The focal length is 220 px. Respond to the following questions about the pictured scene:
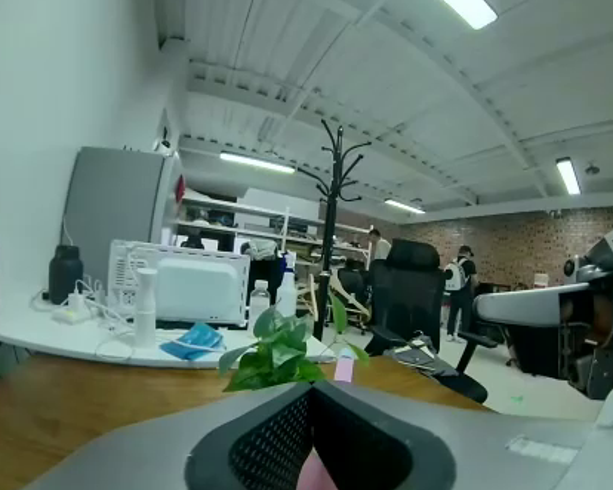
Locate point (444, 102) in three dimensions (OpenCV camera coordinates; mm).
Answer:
(1407, -1471, 1901)

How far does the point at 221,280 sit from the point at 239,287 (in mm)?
67

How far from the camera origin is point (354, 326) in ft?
10.740

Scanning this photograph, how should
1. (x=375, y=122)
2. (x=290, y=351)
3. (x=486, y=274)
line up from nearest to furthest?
(x=290, y=351)
(x=375, y=122)
(x=486, y=274)

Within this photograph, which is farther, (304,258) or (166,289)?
(304,258)

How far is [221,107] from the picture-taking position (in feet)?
8.001

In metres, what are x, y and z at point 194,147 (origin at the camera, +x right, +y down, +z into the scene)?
(-1.758, -1.577, 3.217)

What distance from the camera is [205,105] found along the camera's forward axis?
2405 mm

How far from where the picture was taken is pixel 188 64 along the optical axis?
67.07 inches

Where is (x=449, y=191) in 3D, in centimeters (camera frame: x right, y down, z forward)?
(271.3, -104.5, 385.1)

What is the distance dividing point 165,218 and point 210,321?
2.224ft

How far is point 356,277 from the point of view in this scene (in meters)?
3.157

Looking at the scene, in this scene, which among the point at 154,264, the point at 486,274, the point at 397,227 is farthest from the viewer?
the point at 397,227

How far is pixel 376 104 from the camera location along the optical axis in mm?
2182

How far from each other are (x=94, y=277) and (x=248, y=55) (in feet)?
6.989

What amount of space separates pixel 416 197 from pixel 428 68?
3.182 metres

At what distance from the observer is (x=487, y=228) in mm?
3407

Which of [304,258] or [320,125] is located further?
[304,258]

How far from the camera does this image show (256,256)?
6.833 feet

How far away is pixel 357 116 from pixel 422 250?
6.518ft

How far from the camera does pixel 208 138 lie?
10.553ft

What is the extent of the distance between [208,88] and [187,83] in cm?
22.0

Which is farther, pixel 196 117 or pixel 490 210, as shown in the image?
pixel 490 210
